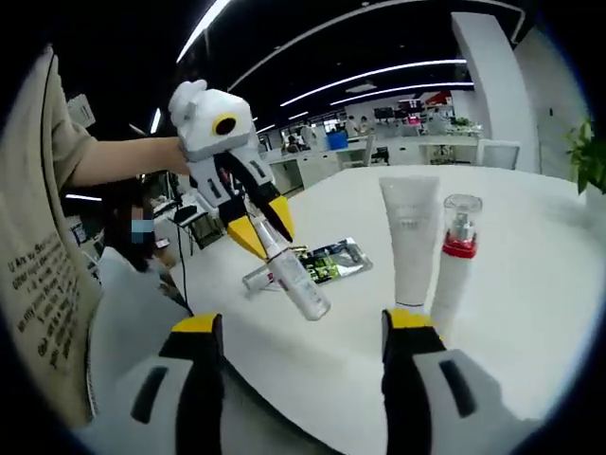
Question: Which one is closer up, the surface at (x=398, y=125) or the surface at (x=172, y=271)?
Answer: surface at (x=172, y=271)

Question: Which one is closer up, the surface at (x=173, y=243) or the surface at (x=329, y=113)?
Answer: surface at (x=173, y=243)

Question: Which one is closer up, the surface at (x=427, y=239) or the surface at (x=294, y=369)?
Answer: surface at (x=427, y=239)

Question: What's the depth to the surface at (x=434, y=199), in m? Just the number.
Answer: 0.153

